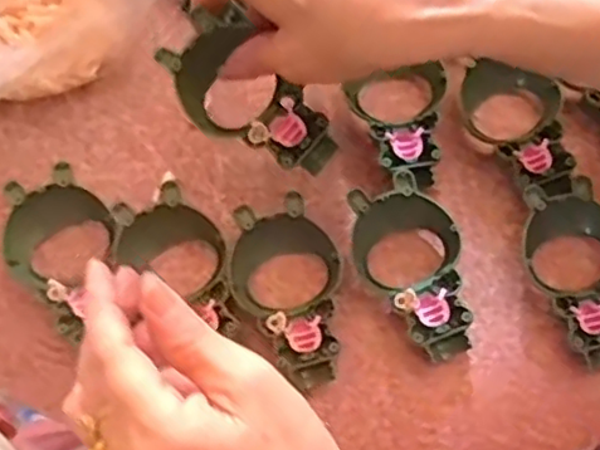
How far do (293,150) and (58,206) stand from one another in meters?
0.136

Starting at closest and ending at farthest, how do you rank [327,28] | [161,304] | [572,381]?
[161,304] → [327,28] → [572,381]

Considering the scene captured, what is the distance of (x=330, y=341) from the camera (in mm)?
385

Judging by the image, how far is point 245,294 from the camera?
0.400 m

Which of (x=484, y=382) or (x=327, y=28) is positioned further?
(x=484, y=382)

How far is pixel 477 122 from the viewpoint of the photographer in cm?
43.7

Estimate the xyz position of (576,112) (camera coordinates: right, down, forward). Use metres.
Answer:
(0.169, -0.069, 0.431)

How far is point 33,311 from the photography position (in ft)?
1.382

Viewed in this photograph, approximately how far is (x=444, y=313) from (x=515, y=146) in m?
0.110

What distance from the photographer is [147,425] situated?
0.263 meters

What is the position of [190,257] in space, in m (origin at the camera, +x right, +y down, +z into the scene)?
(-0.063, 0.019, 0.426)

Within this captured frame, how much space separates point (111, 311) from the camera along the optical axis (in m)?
0.287

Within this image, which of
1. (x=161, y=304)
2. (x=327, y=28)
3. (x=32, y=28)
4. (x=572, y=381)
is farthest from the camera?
(x=32, y=28)

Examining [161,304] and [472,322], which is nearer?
[161,304]

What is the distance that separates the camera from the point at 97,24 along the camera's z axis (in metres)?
0.446

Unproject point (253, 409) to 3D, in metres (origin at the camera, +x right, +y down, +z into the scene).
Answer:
(-0.018, 0.071, 0.278)

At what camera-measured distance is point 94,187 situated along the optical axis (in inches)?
17.34

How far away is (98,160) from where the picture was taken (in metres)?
0.446

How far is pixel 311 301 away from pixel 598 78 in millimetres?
189

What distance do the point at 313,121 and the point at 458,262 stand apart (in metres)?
0.112

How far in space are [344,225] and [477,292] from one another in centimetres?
8.6

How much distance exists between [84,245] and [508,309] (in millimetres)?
247
